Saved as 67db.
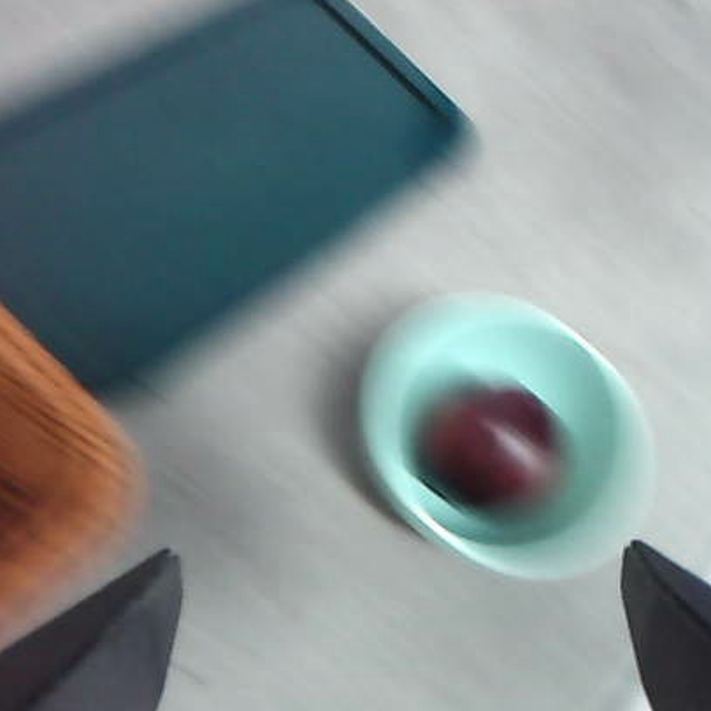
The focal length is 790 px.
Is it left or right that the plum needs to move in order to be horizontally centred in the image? left
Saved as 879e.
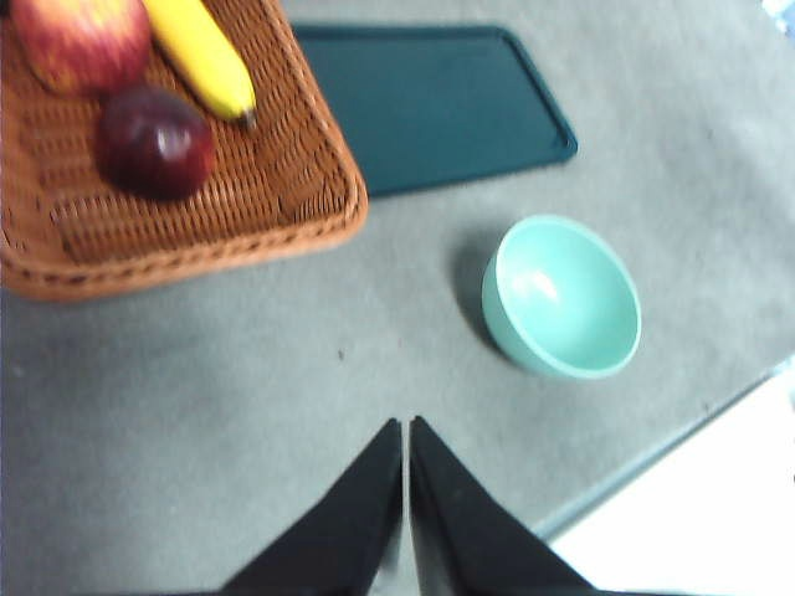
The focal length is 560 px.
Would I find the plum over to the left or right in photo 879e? left
